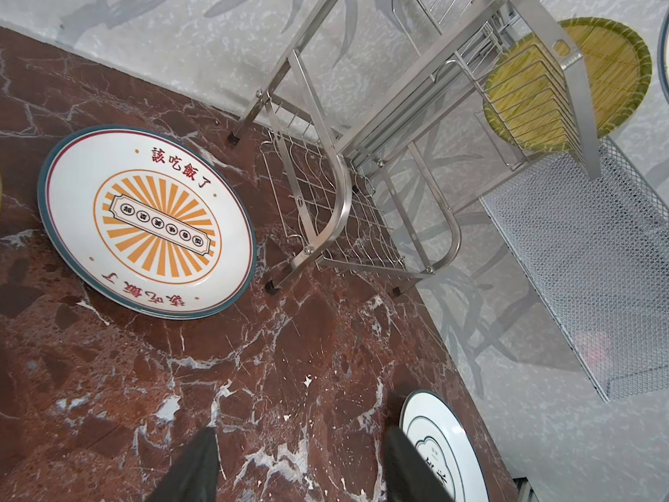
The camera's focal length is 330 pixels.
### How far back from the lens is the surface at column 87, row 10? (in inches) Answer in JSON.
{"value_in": 13.7}

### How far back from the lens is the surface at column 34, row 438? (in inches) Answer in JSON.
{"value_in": 7.1}

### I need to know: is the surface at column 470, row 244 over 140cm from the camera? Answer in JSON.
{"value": false}

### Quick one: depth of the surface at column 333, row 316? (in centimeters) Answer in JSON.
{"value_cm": 45.6}

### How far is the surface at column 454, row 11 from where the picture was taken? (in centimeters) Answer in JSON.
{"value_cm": 61.4}

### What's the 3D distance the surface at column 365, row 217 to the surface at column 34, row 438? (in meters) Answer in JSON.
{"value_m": 0.598}

